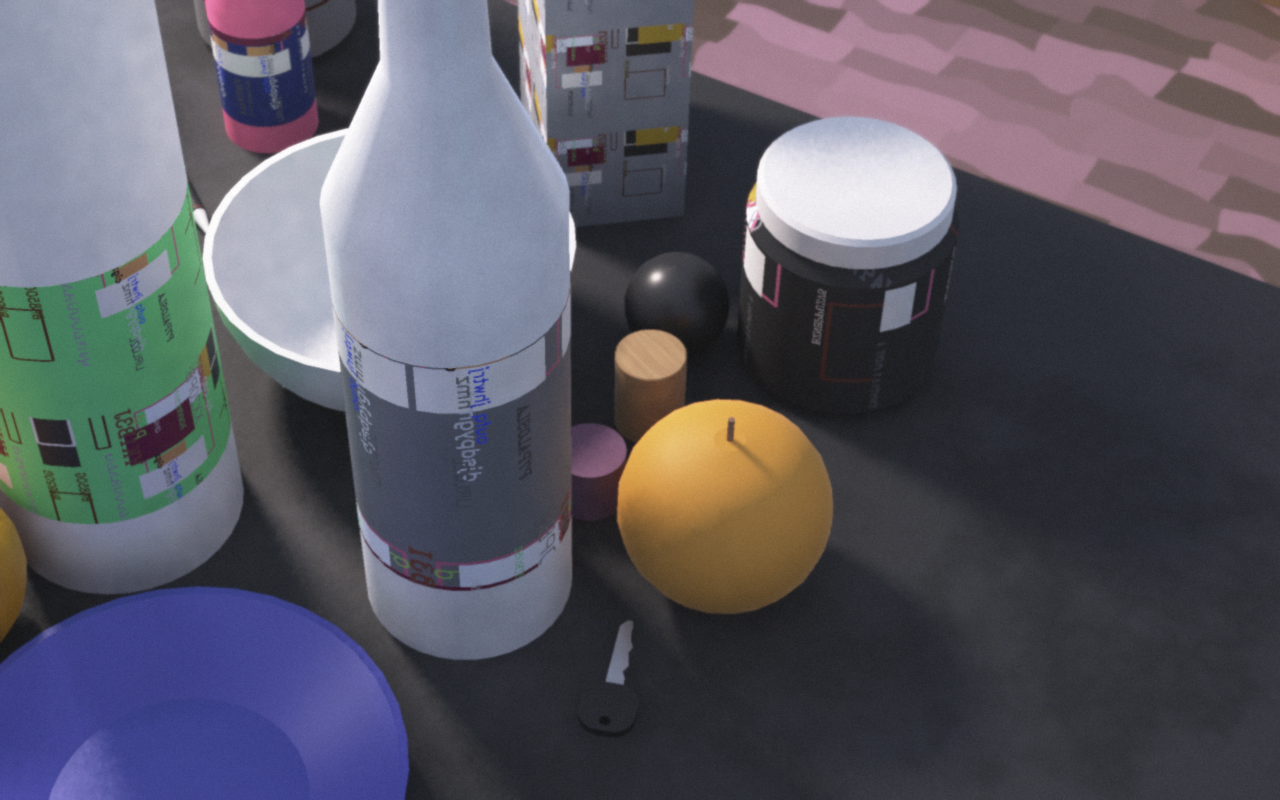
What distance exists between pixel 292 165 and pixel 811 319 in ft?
0.738

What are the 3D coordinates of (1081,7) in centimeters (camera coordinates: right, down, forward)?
(52.6, -46.8, 245.9)

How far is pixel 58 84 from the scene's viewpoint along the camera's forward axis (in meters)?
0.595

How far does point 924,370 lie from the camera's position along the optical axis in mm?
824

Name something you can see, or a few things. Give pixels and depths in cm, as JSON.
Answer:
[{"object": "jar", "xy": [846, 264], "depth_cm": 76.5}, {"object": "key", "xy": [611, 694], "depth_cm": 72.6}]

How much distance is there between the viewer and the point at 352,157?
1.986 ft

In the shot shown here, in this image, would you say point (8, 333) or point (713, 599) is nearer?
point (8, 333)

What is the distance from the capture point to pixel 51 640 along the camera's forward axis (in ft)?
2.344

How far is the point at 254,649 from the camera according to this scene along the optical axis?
724 millimetres

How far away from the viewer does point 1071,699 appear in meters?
0.733

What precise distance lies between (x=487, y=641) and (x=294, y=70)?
0.304 meters

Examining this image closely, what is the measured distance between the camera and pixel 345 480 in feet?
2.615

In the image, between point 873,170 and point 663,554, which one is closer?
point 663,554

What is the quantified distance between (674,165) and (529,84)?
7.8 cm

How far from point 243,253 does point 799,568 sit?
0.268 metres

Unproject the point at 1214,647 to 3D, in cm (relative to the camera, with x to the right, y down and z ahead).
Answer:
(20.9, 9.0, 75.0)

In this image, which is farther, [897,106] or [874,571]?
[897,106]

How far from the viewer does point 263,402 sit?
0.825m
